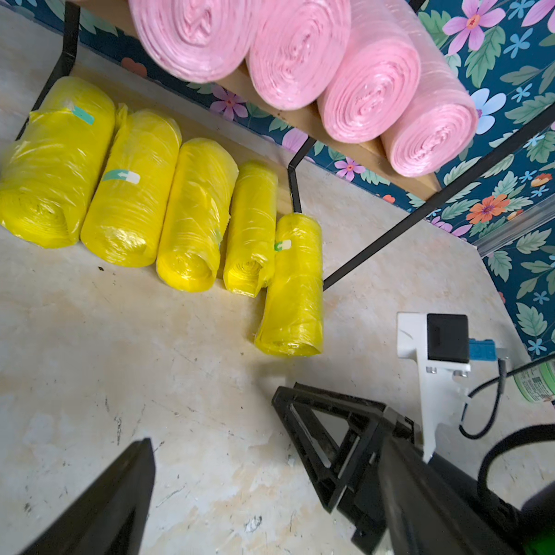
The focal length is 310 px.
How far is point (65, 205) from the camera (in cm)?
20.9
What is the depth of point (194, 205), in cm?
25.6
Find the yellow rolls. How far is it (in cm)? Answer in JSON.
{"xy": [132, 187], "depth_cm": 23.6}
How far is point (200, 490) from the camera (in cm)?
21.9
